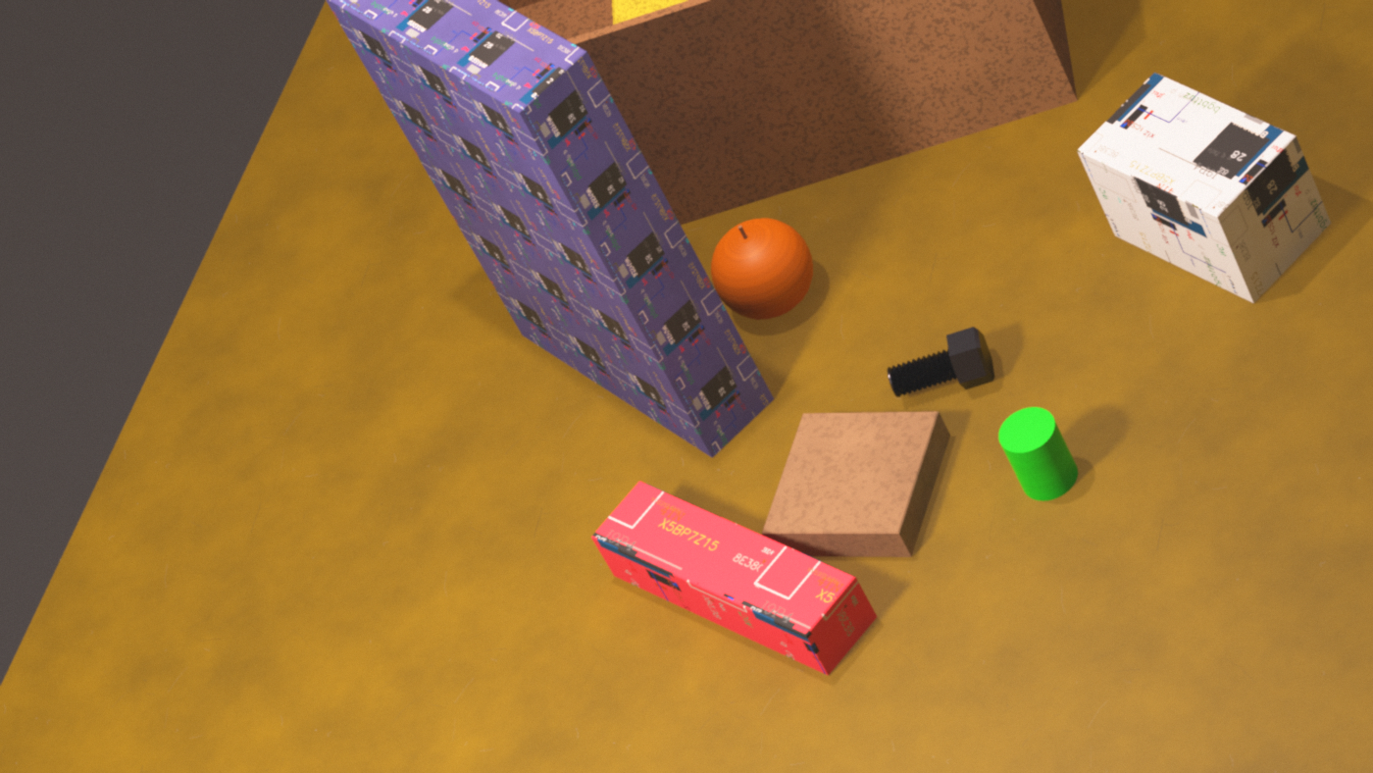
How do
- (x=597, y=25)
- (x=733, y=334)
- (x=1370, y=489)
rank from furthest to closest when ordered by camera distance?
(x=597, y=25)
(x=733, y=334)
(x=1370, y=489)

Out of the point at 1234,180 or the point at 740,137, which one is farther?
the point at 740,137

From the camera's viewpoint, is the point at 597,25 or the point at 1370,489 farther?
the point at 597,25

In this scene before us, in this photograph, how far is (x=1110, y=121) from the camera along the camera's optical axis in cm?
290.8

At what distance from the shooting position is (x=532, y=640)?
291.2 cm

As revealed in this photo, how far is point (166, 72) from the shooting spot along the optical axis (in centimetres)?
455.9

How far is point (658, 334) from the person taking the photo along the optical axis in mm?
2885

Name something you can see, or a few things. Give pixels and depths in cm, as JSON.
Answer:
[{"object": "bolt", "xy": [946, 365], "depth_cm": 290.7}]

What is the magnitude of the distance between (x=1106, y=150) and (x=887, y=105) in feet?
0.646

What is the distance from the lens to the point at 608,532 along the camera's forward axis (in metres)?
2.891

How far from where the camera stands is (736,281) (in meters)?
2.982

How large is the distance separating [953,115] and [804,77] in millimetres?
101

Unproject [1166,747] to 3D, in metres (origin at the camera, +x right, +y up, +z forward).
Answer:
(0.265, -0.199, 2.680)

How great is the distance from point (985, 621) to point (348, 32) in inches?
20.42

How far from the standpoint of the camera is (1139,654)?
2732mm

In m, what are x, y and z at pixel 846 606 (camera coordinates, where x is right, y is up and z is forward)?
(0.092, -0.127, 2.798)

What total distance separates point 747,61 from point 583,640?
383 millimetres

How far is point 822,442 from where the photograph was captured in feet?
9.507
